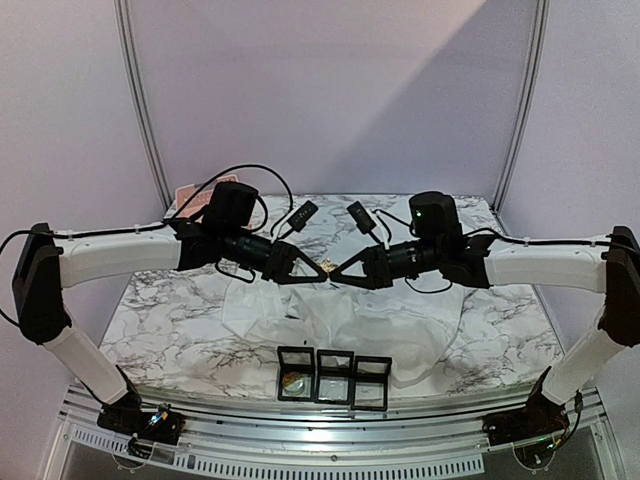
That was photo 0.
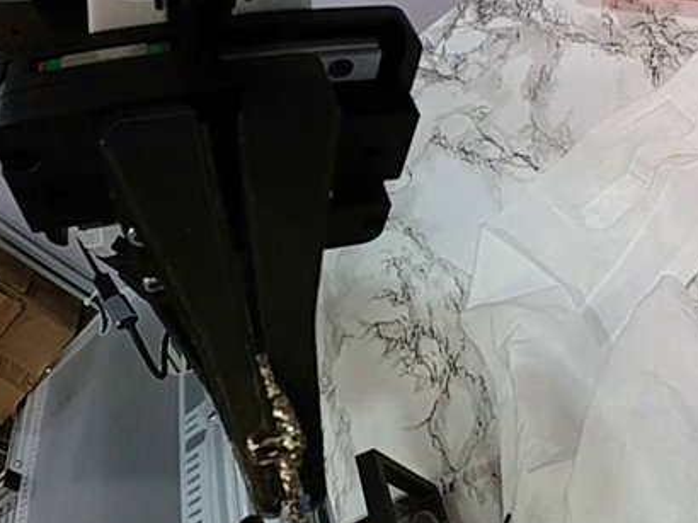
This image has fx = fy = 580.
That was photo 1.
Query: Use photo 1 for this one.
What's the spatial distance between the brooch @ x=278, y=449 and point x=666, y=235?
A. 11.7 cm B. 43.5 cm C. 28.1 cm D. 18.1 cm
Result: C.
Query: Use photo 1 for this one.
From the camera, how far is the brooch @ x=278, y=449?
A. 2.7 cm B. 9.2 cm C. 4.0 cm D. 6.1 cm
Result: B.
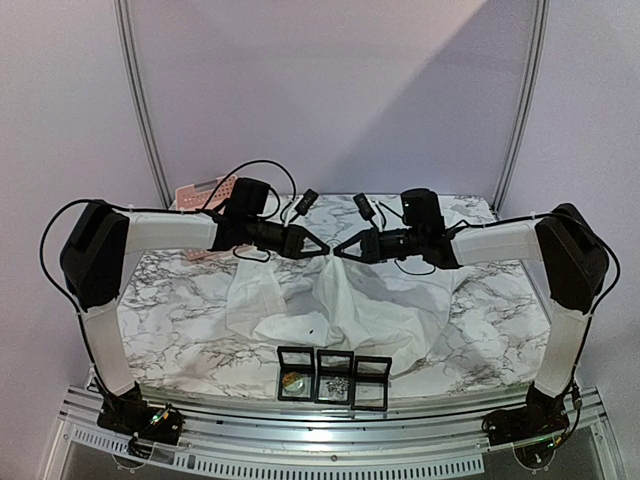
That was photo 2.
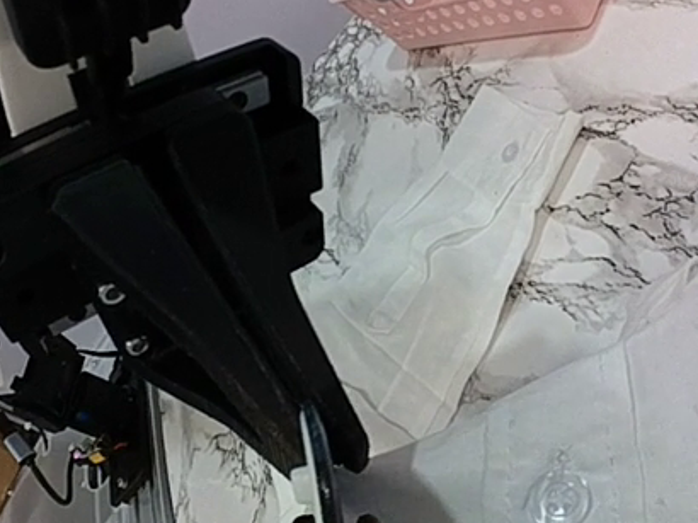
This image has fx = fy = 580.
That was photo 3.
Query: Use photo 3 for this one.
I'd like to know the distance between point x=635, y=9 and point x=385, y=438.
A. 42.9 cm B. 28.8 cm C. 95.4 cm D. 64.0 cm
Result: B.
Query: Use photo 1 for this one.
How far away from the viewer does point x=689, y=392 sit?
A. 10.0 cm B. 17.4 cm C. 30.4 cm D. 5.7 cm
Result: B.
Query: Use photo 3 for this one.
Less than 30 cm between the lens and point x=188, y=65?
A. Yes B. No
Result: A.
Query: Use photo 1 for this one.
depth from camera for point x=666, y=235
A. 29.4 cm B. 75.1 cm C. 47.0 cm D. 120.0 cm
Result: A.
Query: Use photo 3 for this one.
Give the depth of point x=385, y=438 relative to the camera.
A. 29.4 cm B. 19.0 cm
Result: A.
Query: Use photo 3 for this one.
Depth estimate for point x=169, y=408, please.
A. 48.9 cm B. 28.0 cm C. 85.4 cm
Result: A.
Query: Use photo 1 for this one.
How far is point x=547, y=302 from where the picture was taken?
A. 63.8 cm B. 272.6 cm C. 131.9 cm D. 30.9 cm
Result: D.
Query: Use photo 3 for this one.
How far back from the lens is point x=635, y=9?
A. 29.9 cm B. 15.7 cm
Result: A.
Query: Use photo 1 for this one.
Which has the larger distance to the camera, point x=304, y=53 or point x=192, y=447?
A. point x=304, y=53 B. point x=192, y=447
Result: B.
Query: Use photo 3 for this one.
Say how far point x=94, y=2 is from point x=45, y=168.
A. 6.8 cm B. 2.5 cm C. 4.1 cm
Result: C.
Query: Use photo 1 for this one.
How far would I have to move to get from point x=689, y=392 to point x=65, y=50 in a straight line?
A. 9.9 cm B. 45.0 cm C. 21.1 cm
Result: C.
